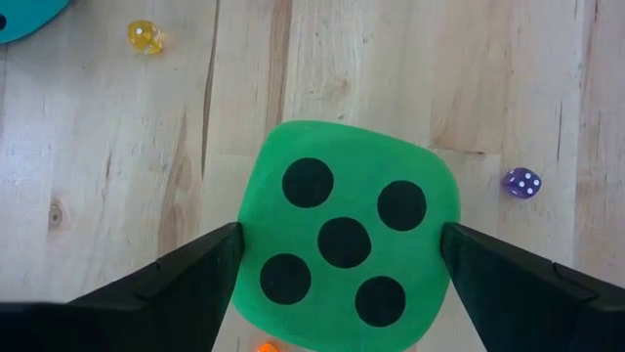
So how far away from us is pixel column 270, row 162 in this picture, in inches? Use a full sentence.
The z-distance from the camera to pixel column 270, row 162 is 4.2 inches.
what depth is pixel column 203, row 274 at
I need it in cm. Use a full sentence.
Pixel column 203, row 274 has a depth from the camera of 7.8 centimetres.
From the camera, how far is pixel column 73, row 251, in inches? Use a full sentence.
The estimated depth of pixel column 73, row 251 from the camera is 7.2 inches.
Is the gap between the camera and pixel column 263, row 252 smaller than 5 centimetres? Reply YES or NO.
NO
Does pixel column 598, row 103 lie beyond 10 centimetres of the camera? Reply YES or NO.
YES
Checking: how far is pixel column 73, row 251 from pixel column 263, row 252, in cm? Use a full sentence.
The direct distance between pixel column 73, row 251 and pixel column 263, row 252 works out to 14.6 centimetres.
